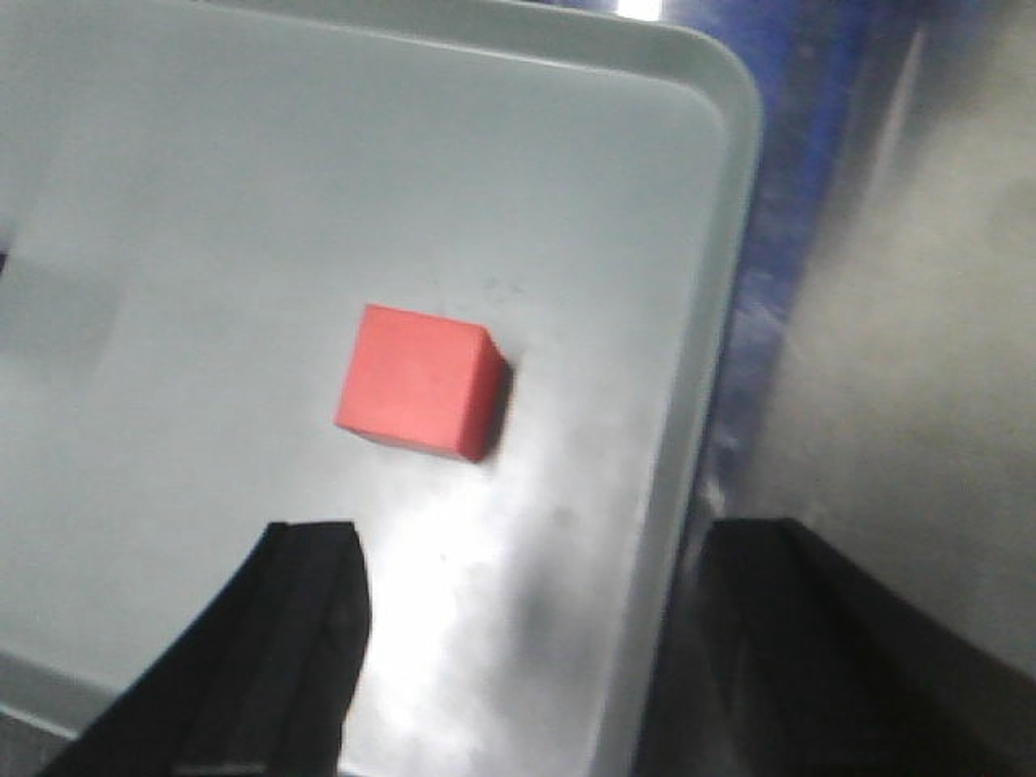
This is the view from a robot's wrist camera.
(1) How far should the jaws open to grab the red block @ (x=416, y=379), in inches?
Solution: 1.4 in.
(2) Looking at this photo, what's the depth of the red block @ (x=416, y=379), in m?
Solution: 0.214 m.
